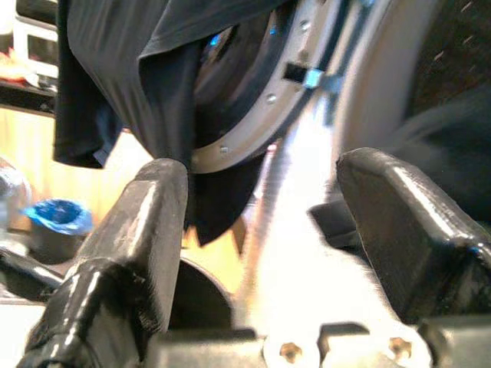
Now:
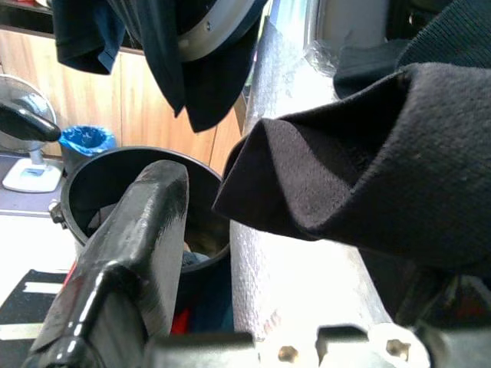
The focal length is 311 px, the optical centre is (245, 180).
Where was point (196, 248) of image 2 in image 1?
hidden
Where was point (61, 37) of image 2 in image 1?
[60, 138]
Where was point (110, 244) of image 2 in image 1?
on the gripper
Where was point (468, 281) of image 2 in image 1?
on the gripper
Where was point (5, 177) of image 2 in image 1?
out of view
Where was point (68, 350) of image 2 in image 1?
on the gripper
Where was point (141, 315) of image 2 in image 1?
on the gripper
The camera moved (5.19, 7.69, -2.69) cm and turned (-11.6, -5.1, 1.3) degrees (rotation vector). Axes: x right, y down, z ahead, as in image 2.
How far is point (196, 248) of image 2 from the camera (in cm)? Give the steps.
Same point in image 1: hidden, so can't triangulate
Depth ≈ 65.6 cm
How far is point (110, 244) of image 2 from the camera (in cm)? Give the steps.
Same point in image 1: it moves with the camera, so can't triangulate
Depth ≈ 5.9 cm
